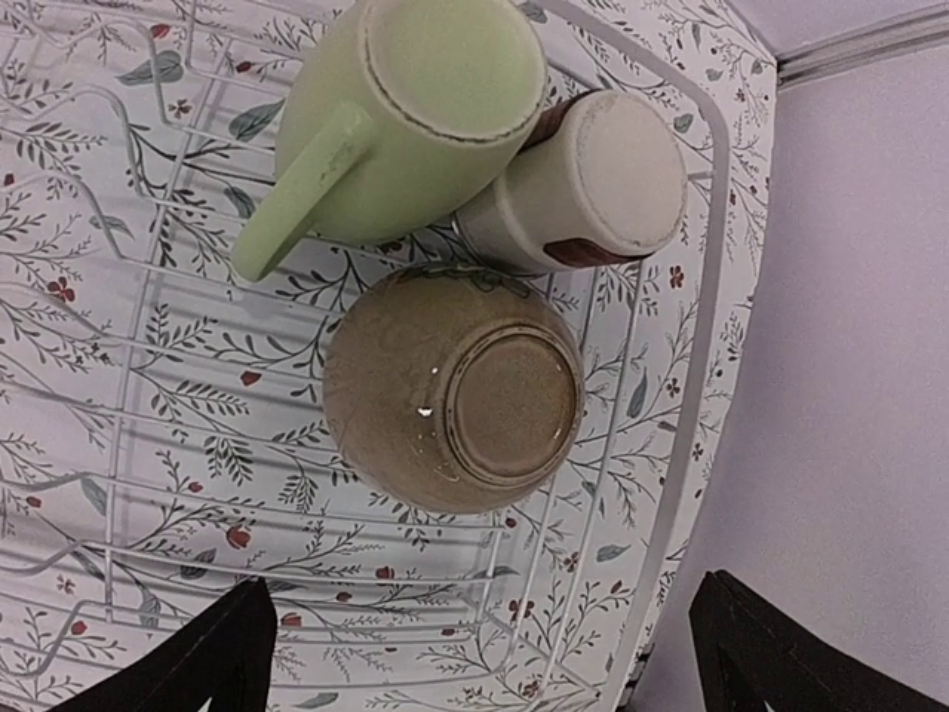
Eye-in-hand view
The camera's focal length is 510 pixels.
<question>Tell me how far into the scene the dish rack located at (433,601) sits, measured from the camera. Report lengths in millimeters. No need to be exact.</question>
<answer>around 266 millimetres</answer>
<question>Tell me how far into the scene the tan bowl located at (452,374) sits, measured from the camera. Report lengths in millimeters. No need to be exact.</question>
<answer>around 166 millimetres</answer>
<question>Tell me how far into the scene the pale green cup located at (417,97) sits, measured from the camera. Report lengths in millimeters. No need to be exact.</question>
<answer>around 114 millimetres</answer>
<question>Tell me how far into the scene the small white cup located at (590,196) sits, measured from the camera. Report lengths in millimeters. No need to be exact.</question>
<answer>around 162 millimetres</answer>
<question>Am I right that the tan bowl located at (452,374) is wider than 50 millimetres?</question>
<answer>yes</answer>
